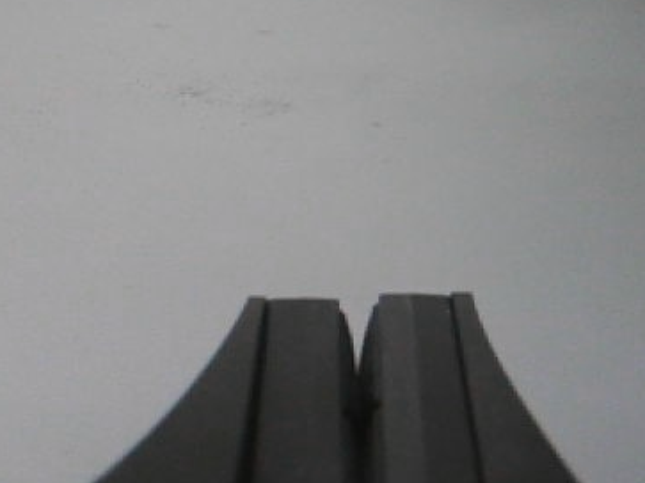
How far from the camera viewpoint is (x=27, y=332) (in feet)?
4.92

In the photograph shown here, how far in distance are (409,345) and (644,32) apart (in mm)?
2656

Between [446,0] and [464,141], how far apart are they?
1017mm

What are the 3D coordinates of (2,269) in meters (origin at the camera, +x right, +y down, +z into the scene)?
(-0.583, 0.047, 1.655)

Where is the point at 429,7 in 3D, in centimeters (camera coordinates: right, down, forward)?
(34.5, -75.7, 277.8)

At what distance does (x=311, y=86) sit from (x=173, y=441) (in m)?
2.23

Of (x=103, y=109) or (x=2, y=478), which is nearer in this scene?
(x=2, y=478)

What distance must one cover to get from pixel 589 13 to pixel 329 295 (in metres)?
1.71

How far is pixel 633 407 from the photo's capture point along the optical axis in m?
1.30

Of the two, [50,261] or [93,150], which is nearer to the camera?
[50,261]

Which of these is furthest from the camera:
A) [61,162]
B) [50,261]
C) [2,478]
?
[61,162]

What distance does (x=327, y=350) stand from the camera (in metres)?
0.13

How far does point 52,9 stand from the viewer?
2880 mm

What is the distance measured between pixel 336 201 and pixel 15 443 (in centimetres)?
76.9

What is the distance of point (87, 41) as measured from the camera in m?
2.63

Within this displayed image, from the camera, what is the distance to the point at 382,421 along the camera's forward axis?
12.0cm

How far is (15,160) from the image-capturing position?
2.01 metres

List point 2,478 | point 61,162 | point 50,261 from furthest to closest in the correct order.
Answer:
point 61,162, point 50,261, point 2,478

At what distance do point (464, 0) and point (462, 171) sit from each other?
1157 mm

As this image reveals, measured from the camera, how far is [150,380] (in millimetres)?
1390

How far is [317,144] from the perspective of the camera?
202.2 centimetres

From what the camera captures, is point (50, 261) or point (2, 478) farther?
point (50, 261)

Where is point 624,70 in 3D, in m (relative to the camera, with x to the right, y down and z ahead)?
(0.814, -0.460, 2.309)
